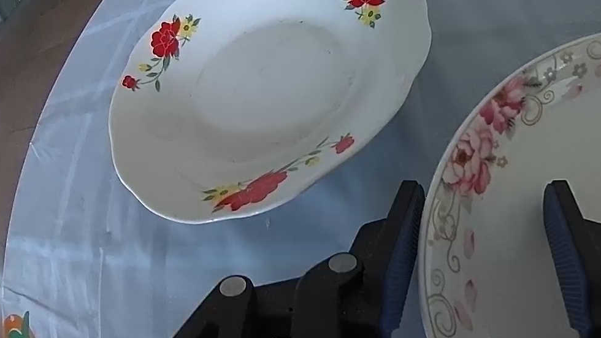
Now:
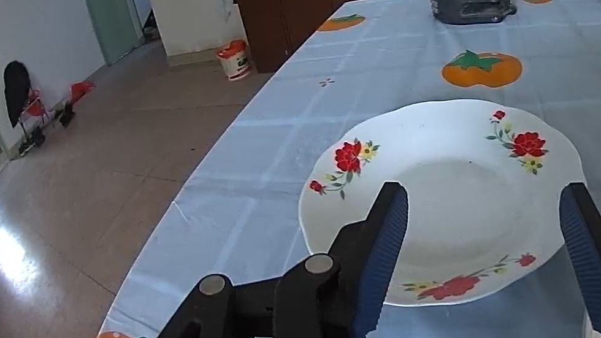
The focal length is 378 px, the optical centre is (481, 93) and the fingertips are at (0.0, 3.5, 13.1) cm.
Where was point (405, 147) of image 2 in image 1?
[228, 15]
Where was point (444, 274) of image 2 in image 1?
[255, 171]
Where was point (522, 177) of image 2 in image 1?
[358, 32]
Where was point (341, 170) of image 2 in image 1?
[157, 57]
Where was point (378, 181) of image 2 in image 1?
[198, 63]
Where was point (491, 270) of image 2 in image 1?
[302, 161]
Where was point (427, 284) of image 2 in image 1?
[230, 188]
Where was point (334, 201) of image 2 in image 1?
[148, 96]
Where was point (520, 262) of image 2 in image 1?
[336, 148]
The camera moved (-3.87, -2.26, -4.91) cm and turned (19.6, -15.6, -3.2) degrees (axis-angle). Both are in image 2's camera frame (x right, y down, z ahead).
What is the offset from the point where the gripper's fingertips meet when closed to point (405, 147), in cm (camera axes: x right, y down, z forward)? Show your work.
In image 1: (228, 15)
Lens distortion: too large to triangulate
Depth by eye ≈ 27.9 cm
Right of the camera = (x - centre x) * depth / focal length = (405 - 481) * 27.9 / 378 = -5.6 cm
Down from the camera = (y - centre y) * depth / focal length = (147 - 93) * 27.9 / 378 = 4.0 cm
From the fingertips = (right, down, depth) - fingertips = (-5.6, 4.0, 27.9) - (0.0, 3.5, 13.1) = (-5.6, 0.5, 14.8) cm
Is that point where the fingertips would close? no
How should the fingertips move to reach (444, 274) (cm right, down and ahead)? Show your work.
In image 1: (255, 171)
Lens distortion: too large to triangulate
Depth by eye ≈ 18.4 cm
Right of the camera ≈ -2.0 cm
Down from the camera ≈ 9.6 cm
From the fingertips = (right, down, depth) - fingertips = (-2.0, 9.6, 18.4) - (0.0, 3.5, 13.1) = (-2.0, 6.1, 5.3) cm
Is that point where the fingertips would close? no
